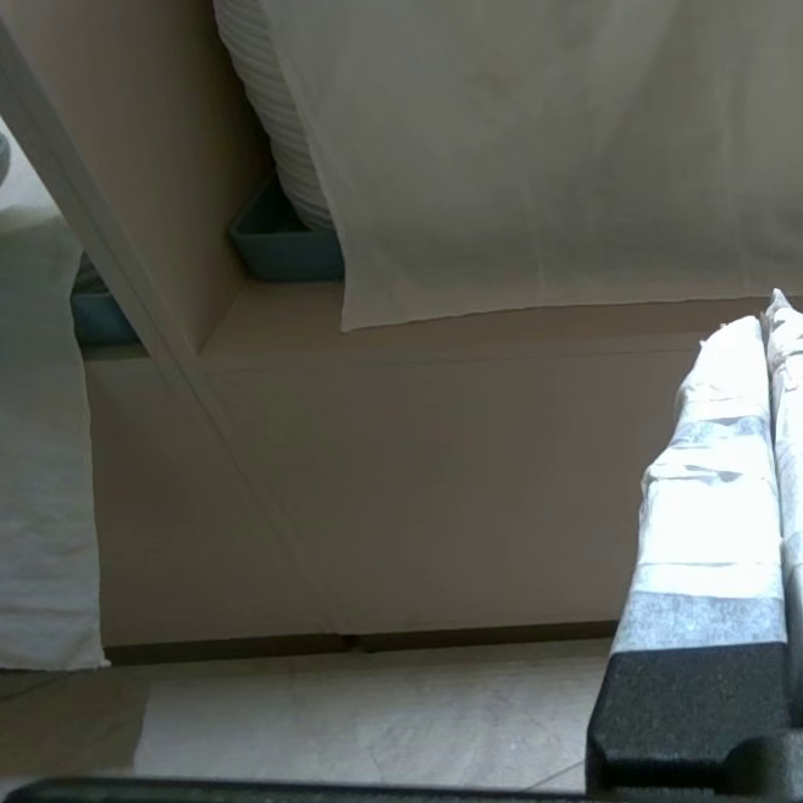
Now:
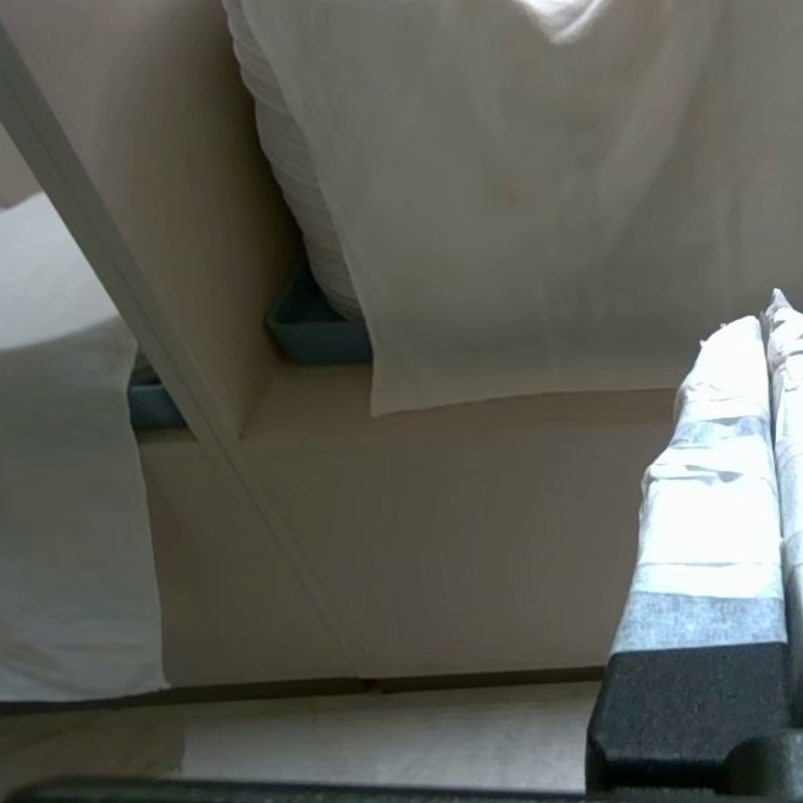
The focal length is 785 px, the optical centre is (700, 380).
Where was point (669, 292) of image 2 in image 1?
[667, 195]
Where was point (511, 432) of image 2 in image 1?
[495, 347]
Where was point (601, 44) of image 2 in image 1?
out of view
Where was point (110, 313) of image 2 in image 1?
[51, 213]
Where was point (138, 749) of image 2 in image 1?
[103, 712]
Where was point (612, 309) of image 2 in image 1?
[604, 215]
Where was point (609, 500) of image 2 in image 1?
[603, 428]
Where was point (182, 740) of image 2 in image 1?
[148, 702]
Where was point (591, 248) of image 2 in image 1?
[581, 145]
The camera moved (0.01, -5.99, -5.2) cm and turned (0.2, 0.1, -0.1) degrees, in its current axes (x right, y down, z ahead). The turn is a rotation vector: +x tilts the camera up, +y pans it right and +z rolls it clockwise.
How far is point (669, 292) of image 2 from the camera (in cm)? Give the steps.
In image 1: (667, 195)
Lens distortion: small
Corrected for the turn = (667, 195) rotated by (-0.2, -0.1, 0.1) degrees = (666, 198)
Parallax in y = 198 - 292 = -94 px
Pixels from centre = 198 - 380 = -182 px
Depth = (focal length · move down - pixels from centre · move ahead) / parallax = (785 · (-5.99) - (-182) · (-5.2)) / (-94) = (-4702.15 - 946.4) / (-94) = -5648.55 / (-94) = 60.1 cm
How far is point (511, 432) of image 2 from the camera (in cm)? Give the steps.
In image 1: (495, 347)
Lens distortion: small
Corrected for the turn = (495, 347) rotated by (-0.2, -0.1, 0.1) degrees = (494, 349)
Parallax in y = 349 - 432 = -83 px
Pixels from centre = 349 - 380 = -31 px
Depth = (focal length · move down - pixels from centre · move ahead) / parallax = (785 · (-5.99) - (-31) · (-5.2)) / (-83) = (-4702.15 - 161.2) / (-83) = -4863.35 / (-83) = 58.6 cm
